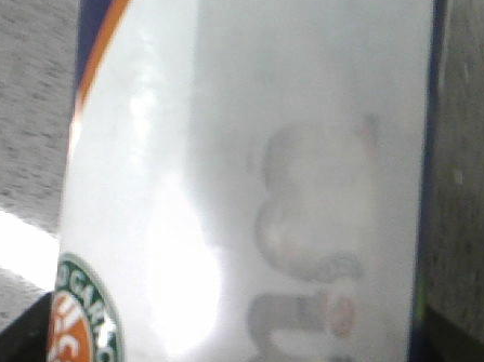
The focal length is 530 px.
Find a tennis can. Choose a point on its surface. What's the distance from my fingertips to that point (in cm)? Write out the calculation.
Where the fingertips would meet: pixel (223, 324), depth ≈ 11.7 cm
Tennis can: pixel (246, 171), depth ≈ 7.7 cm
Ahead = object depth - fingertip depth = 7.7 - 11.7 = -4.0 cm
Right of the fingertips ≈ 0.2 cm
Down from the fingertips ≈ -3.3 cm
Distance = sqrt(ahead^2 + right^2 + down^2) = sqrt((-4.0)^2 + 0.2^2 + (-3.3)^2) = 5.2 cm
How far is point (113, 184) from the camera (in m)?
0.080
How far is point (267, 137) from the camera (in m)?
0.078
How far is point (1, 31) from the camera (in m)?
0.234
